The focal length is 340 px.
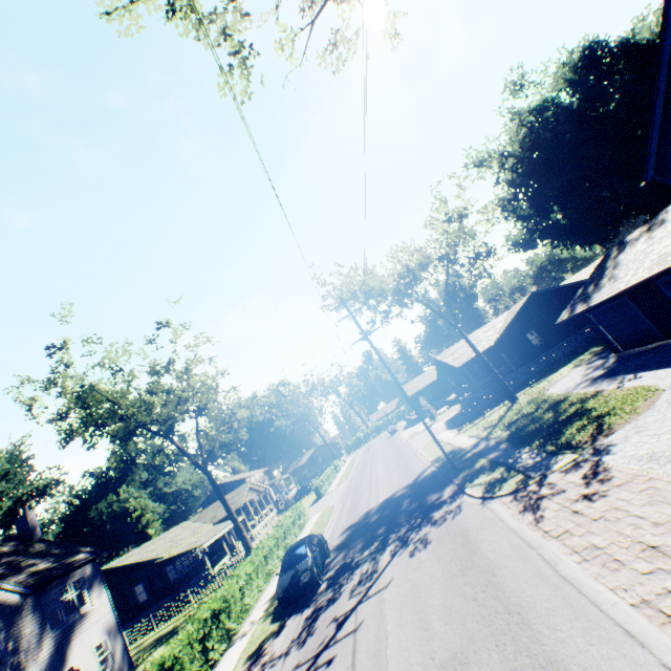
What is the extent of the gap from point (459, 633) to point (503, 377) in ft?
103

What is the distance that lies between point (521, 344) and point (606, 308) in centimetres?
1412

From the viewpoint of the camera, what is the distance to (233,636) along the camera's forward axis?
50.5 feet

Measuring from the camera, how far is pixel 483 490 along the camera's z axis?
1353cm

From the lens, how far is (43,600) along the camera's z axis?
18.4 meters

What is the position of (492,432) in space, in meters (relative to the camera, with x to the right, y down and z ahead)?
(10.11, 6.26, 21.64)

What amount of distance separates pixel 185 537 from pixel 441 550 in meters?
37.4

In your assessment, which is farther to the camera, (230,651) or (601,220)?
(601,220)

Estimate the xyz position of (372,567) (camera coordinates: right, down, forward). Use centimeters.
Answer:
(147, 917, 1325)

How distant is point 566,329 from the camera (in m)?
33.6

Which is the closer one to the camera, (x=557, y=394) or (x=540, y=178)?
(x=557, y=394)

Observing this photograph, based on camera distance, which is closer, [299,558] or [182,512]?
[299,558]

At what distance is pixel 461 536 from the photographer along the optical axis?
1127cm

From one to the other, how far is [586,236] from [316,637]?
44.7m

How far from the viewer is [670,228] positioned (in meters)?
16.6

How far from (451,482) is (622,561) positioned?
11.3 meters

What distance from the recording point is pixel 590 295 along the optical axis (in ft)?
66.9

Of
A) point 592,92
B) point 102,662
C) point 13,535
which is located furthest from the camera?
point 592,92

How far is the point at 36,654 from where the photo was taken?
16812 millimetres

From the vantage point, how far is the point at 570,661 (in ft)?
17.6

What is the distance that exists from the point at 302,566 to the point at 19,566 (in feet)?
59.3

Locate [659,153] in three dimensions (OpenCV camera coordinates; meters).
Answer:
(12.85, -7.21, 13.29)

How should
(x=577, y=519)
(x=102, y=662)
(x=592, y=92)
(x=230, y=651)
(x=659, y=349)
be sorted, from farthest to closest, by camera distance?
(x=592, y=92)
(x=102, y=662)
(x=659, y=349)
(x=230, y=651)
(x=577, y=519)
